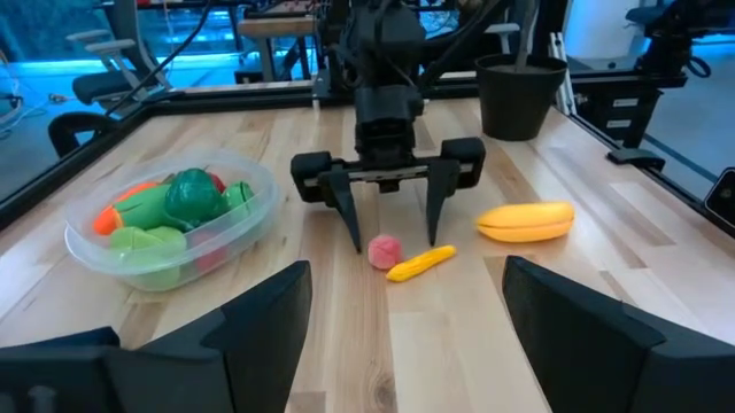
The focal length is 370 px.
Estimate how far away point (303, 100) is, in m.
0.696
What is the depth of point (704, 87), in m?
3.541
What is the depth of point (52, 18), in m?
3.791
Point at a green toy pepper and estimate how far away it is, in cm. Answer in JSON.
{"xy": [195, 204], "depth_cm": 31.1}
